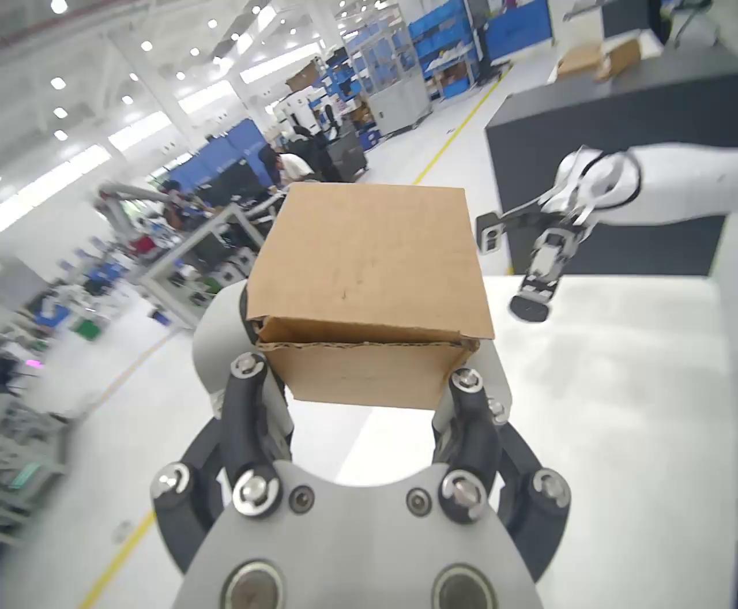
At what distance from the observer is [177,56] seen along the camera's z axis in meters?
5.282

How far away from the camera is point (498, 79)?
512.7cm

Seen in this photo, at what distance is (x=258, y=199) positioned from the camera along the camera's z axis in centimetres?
306.1

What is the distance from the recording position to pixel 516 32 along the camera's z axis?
4.974 meters

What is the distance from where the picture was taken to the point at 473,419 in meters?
0.080

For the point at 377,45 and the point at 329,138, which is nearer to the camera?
the point at 329,138

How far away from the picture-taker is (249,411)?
0.253 feet

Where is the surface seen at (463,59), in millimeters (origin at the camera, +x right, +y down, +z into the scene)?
(2144, -5140, 5374)

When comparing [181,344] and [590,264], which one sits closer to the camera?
[590,264]

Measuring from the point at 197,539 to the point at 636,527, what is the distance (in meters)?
0.543

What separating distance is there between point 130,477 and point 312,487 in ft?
9.347

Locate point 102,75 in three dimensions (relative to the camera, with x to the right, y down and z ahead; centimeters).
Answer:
(-499.8, -452.3, 473.7)

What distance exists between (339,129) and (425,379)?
543.6 centimetres

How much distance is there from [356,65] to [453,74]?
2.090m

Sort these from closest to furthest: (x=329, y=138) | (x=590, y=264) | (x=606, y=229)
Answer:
(x=606, y=229) → (x=590, y=264) → (x=329, y=138)

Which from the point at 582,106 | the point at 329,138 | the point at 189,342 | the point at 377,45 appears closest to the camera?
the point at 582,106

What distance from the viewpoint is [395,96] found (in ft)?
17.164

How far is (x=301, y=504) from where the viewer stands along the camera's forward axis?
6.0cm

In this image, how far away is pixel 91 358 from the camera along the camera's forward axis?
176.27 inches

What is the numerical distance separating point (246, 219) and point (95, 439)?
2.767 m

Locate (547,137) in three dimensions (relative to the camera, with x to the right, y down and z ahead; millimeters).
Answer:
(647, -588, 906)

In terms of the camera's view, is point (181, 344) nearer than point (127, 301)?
Yes

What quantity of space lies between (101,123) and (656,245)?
8604 mm
